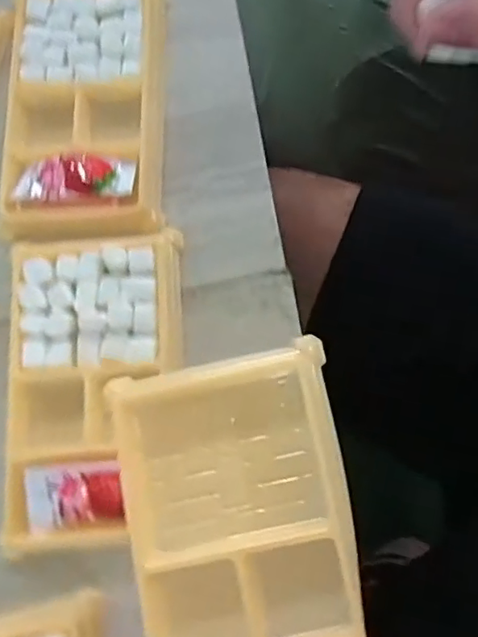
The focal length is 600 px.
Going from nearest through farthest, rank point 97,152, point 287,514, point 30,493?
1. point 287,514
2. point 30,493
3. point 97,152

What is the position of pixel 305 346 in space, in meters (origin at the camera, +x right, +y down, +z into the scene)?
(0.024, 0.010, 0.213)

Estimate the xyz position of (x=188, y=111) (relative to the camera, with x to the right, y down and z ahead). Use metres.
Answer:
(-0.025, -0.103, 0.295)

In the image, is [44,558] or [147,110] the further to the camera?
[147,110]

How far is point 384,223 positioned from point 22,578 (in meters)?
0.329

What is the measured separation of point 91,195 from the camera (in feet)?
0.917

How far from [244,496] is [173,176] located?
0.518 ft

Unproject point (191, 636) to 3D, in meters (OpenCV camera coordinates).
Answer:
(-0.015, 0.104, 0.203)

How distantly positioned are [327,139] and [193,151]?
16.64 inches

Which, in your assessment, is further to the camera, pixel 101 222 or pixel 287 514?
pixel 101 222

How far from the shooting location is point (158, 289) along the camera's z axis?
27.1cm

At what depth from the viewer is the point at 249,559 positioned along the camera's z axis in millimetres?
198

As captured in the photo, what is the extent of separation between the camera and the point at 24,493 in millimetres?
261

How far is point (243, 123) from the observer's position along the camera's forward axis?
0.946 ft

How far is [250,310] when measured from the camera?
27.5cm

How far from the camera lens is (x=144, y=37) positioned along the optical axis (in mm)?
296

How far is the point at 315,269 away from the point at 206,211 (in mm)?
125

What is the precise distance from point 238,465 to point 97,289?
0.109 meters

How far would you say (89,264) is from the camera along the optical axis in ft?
0.902

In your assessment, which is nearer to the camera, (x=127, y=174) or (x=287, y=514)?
(x=287, y=514)

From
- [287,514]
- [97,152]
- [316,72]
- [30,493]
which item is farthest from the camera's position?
[316,72]

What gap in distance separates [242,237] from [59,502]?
0.139 metres

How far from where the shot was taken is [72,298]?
276 mm
